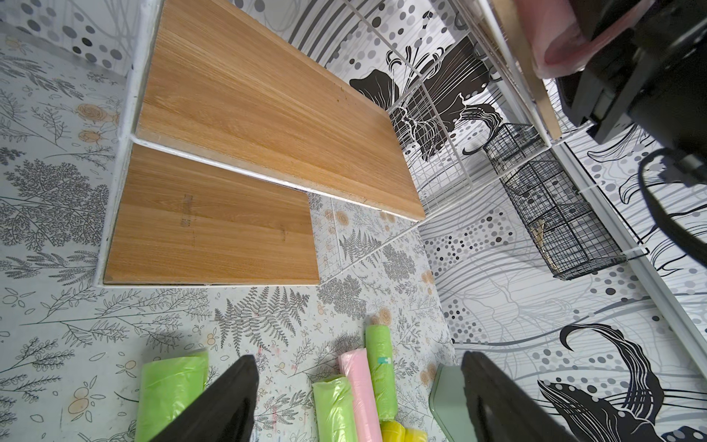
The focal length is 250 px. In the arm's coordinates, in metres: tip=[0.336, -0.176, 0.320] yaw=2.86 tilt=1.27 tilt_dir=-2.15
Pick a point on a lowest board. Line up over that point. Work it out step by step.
Lowest board: at (210, 230)
Where the gripper would land: (165, 412)
Error right in the image: about -0.033 m (as if seen from straight overhead; perspective puts the point's pixel right of the landing spot)
Error up in the image: about 0.208 m
Image right, in the arm's axes = (cos(yaw), sin(yaw)) = (cos(2.86), sin(2.86)) = (-0.961, 0.278)
Image up, in the arm's axes = (-sin(yaw), cos(yaw)) = (-0.278, -0.961)
Move = error right * image right + error up * image up = -0.033 * (-0.961, 0.278) + 0.208 * (-0.278, -0.961) = (-0.026, -0.209) m
Goal = tip + move = (0.336, -0.176) + (-0.026, -0.209) = (0.310, -0.385) m
Distance to move = sqrt((-0.026)^2 + (-0.209)^2) = 0.211 m
Lined up before the move (within 0.02 m)? 0.211 >= 0.02, so no
